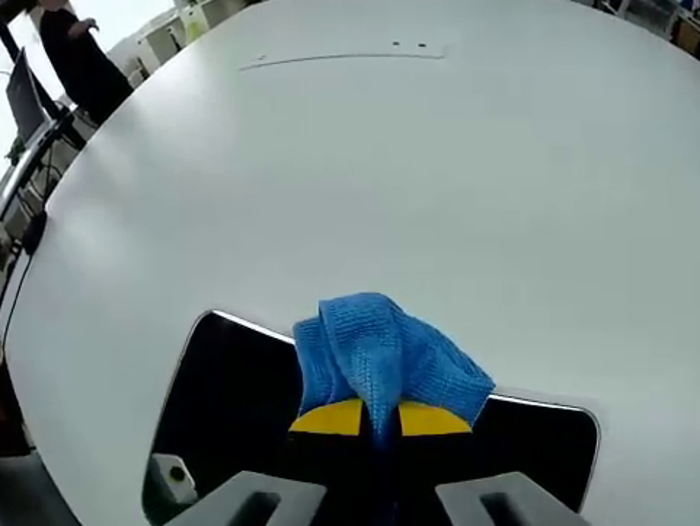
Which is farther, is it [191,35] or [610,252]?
[191,35]

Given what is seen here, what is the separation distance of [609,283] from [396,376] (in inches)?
5.72

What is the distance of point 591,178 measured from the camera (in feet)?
0.562

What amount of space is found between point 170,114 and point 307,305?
15.42 inches

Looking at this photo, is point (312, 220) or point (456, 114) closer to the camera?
point (312, 220)

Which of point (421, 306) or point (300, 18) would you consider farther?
point (300, 18)

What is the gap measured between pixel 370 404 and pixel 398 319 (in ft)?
0.117

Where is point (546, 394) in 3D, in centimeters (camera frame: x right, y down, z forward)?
(9.6, 6.5, 11.8)

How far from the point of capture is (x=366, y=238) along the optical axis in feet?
0.603

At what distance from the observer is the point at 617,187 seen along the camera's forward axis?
0.163 meters

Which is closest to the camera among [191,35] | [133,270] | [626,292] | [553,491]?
[553,491]

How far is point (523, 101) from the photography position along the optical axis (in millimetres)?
223

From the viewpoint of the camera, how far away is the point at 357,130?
23.6cm

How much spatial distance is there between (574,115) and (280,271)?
0.291m

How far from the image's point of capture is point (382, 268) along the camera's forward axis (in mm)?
172

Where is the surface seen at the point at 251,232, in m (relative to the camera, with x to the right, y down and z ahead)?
(-0.069, -0.021, 0.205)

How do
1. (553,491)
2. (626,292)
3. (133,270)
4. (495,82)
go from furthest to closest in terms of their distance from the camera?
(495,82), (133,270), (626,292), (553,491)

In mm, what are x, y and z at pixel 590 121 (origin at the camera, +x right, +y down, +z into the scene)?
(225, -135, 200)

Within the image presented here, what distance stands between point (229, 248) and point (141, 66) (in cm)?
513.2

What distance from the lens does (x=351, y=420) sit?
92 millimetres

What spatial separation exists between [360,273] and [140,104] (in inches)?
24.09

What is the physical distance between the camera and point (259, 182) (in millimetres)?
228

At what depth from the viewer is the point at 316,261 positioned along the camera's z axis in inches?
7.21
